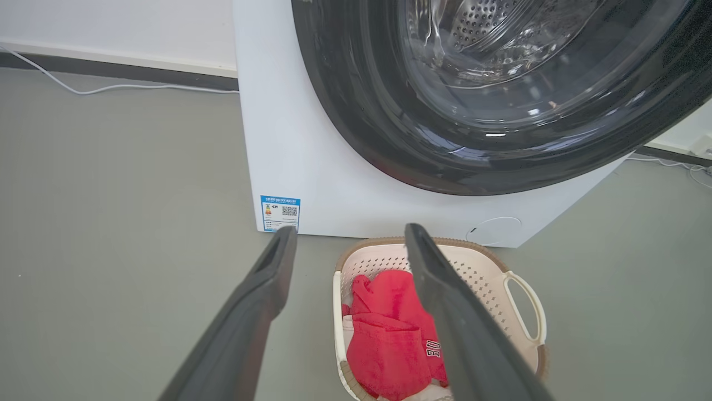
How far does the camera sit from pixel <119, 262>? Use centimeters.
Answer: Estimated at 46cm.
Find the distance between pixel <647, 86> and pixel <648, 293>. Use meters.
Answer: I get 0.62m.
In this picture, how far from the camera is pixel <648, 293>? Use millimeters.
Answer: It's roughly 610mm from the lens.
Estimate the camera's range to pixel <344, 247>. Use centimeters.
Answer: The depth is 54cm.
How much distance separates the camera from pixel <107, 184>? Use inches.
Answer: About 22in.
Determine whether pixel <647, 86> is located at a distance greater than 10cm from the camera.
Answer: yes
